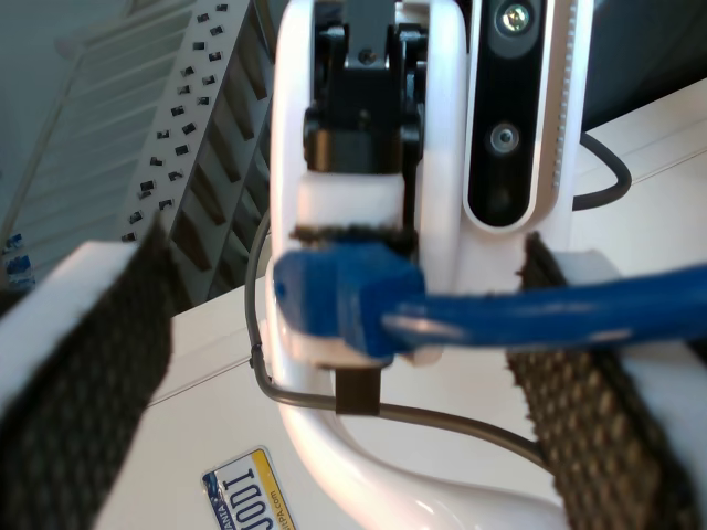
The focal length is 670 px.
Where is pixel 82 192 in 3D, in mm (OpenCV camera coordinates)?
(-1292, -324, 3136)

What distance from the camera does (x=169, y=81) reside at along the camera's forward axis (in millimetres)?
3264

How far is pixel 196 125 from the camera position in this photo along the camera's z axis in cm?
315.8

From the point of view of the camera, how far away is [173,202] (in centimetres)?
303.3

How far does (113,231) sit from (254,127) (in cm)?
107.3

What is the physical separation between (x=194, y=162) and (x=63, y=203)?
0.638 metres

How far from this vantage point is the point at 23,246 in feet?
10.122

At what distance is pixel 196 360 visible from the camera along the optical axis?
1426 mm

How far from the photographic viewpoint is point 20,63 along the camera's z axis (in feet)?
11.419

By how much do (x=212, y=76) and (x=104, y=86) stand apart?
0.569 m

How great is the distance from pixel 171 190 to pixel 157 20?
102.4cm

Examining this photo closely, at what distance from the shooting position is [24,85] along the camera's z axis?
11.234 feet

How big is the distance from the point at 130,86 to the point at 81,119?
28.8cm

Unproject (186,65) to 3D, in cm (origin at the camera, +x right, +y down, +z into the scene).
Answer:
(-85.2, -95.8, 328.8)

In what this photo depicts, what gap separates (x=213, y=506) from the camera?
131.8 centimetres

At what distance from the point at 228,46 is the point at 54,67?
923 millimetres

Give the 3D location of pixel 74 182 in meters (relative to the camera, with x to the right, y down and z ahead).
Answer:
(-1.339, -0.374, 3.163)

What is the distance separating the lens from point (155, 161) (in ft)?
10.210
